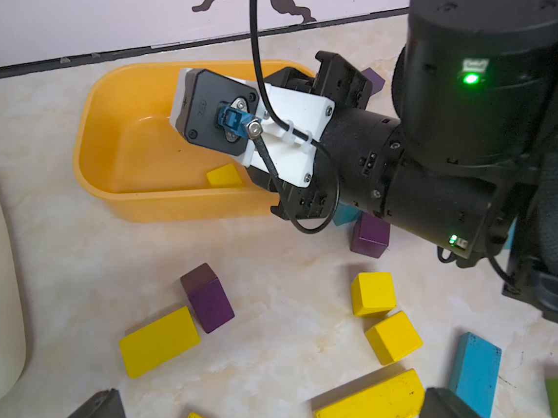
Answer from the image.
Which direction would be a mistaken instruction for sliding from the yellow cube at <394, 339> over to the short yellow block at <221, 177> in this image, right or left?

right

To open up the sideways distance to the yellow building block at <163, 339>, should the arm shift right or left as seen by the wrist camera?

right

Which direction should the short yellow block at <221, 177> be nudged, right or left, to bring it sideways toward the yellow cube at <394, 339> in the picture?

right

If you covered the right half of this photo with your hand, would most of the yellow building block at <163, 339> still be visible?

yes

